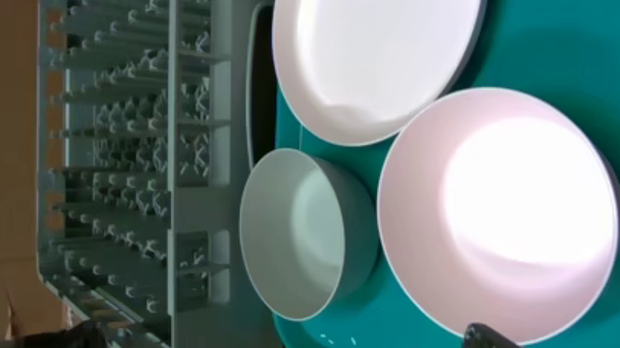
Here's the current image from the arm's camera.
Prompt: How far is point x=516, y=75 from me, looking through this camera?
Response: Approximately 26.9 centimeters.

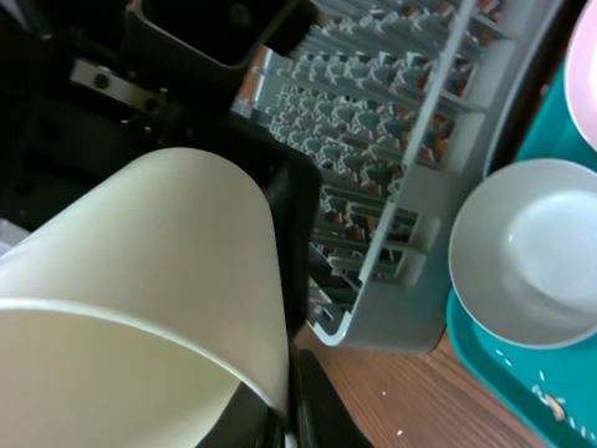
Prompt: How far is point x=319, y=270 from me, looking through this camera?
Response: Approximately 44.5 centimeters.

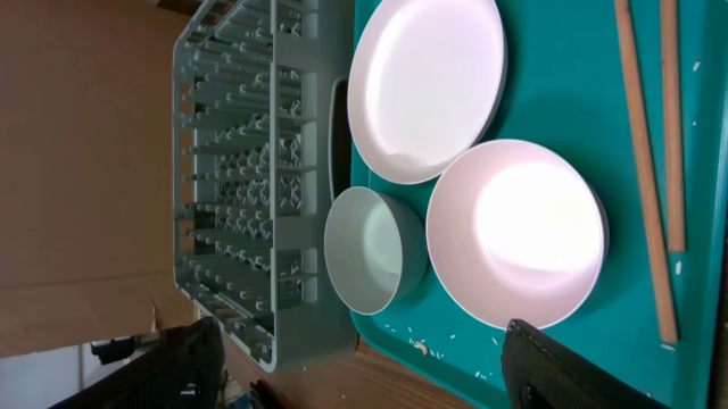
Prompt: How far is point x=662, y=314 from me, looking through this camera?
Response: Approximately 20.0 centimeters.

